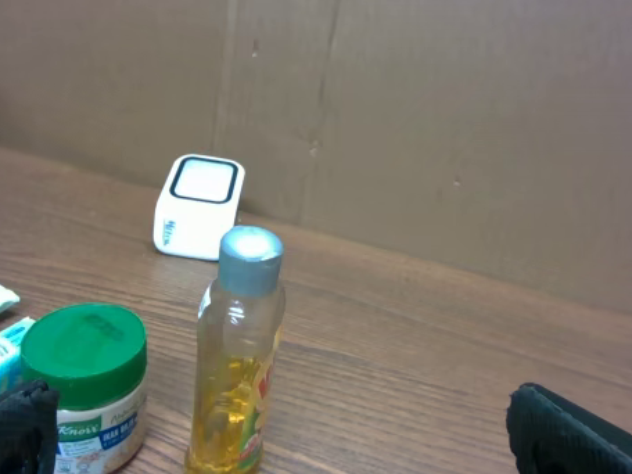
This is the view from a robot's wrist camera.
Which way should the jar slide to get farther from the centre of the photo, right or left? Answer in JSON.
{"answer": "left"}

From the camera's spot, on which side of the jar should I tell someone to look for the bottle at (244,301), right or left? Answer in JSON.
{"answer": "right"}

